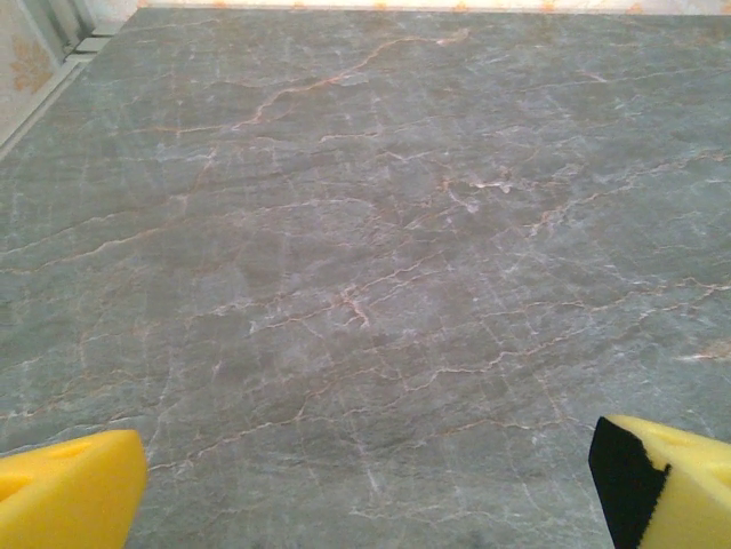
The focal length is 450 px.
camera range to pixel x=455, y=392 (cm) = 17.3
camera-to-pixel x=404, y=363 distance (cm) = 18.2
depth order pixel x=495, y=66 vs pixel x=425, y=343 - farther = pixel x=495, y=66
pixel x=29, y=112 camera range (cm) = 31.5
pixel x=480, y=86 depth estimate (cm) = 30.5
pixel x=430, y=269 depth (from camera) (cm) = 21.0
